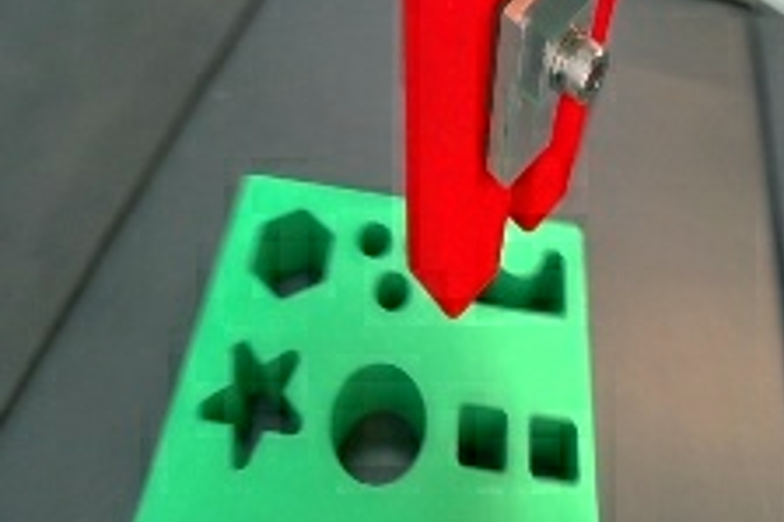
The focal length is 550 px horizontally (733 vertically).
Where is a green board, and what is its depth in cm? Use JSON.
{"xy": [330, 439], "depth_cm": 29.7}
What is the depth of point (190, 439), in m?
0.29
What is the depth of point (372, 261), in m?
0.35
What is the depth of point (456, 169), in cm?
13.9
